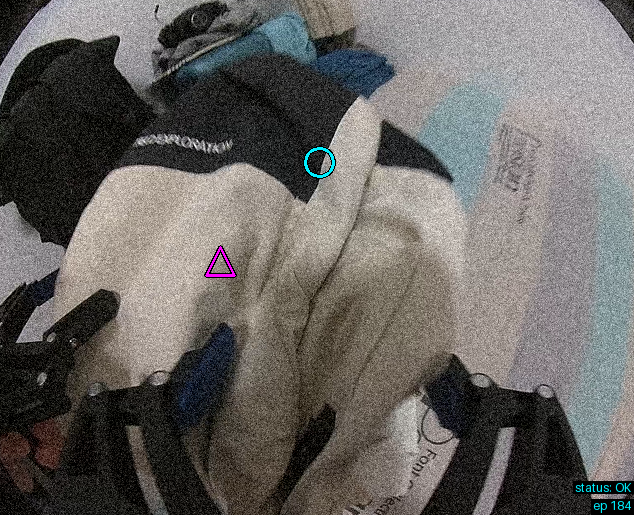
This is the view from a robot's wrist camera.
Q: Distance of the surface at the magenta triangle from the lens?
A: approx. 10.4 cm
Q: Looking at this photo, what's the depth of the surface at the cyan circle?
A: approx. 14.2 cm
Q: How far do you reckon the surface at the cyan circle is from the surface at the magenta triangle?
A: approx. 8.1 cm
